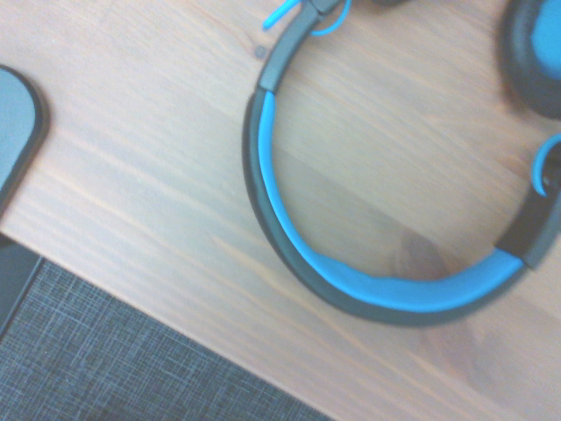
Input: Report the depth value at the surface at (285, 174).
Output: About 9.0 in.
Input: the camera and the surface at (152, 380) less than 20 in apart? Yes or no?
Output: no
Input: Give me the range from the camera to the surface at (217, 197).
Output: I'd estimate 8.9 in.
